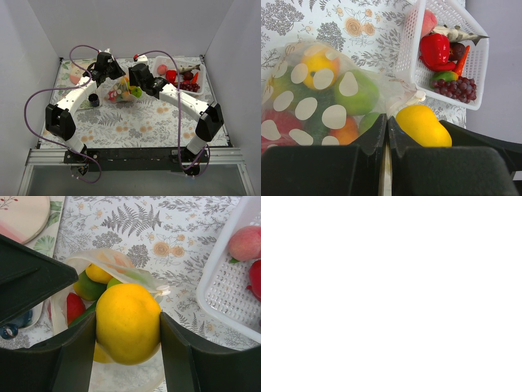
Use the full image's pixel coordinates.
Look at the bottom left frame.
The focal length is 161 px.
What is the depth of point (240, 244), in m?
0.32
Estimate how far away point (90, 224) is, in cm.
42.2
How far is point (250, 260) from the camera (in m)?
0.37
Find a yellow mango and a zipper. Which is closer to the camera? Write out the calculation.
Yellow mango: pixel (127, 326), depth ~ 11.9 cm
Zipper: pixel (163, 290), depth ~ 18.1 cm
Compare the depths: 11.9 < 18.1
Closer: yellow mango
